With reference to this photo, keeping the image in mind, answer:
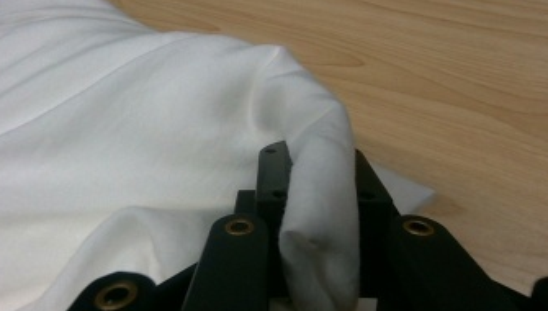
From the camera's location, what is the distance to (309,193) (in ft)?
0.250

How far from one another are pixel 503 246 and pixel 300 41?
0.146 m

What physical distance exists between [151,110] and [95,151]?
1.00 inches

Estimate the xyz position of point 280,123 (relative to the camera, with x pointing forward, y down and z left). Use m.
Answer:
(0.114, -0.010, -0.002)

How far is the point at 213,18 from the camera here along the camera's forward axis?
0.236 meters

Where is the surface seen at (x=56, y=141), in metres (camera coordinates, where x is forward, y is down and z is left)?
(0.137, -0.005, 0.085)

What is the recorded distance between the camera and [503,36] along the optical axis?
187 millimetres

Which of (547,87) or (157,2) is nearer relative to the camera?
(547,87)

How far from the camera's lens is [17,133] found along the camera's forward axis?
0.474 ft

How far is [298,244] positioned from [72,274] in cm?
6.7

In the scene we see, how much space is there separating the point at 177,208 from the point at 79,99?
6.9cm

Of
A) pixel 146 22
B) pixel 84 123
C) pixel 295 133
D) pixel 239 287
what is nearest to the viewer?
pixel 239 287

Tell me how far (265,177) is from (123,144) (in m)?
0.067

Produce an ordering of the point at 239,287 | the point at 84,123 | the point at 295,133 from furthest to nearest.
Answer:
1. the point at 84,123
2. the point at 295,133
3. the point at 239,287

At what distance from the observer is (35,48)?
0.173 metres

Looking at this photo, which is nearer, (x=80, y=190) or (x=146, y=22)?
(x=80, y=190)

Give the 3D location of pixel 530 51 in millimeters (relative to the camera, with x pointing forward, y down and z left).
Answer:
(179, -52, -129)

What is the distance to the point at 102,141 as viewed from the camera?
5.19 inches

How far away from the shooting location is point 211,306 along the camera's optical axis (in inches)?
2.09

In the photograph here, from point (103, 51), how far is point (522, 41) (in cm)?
20.6

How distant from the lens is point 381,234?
78mm

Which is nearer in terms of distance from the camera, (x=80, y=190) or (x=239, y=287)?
(x=239, y=287)

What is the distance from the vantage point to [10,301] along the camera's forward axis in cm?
10.4
